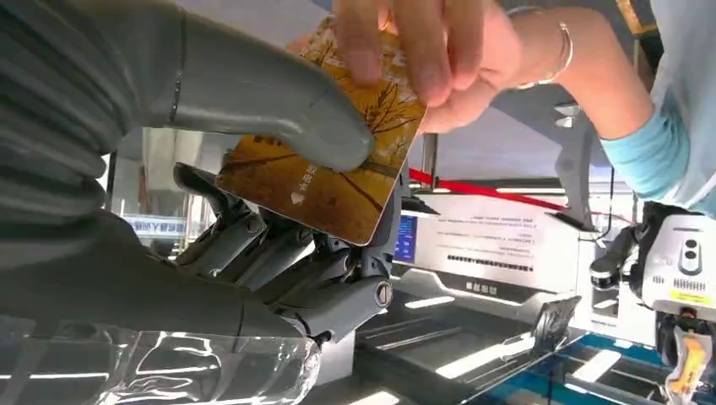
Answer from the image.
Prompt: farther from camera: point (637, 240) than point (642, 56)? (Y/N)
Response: N.

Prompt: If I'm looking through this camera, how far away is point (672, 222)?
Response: 4.7 feet.

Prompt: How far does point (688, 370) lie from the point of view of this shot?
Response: 4.4 feet.

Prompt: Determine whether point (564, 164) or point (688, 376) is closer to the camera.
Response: Point (688, 376).

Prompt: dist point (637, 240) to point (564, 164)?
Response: 6.1 feet.

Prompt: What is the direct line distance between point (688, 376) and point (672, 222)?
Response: 1.9 feet.

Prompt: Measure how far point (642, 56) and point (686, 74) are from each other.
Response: 7.2 feet.

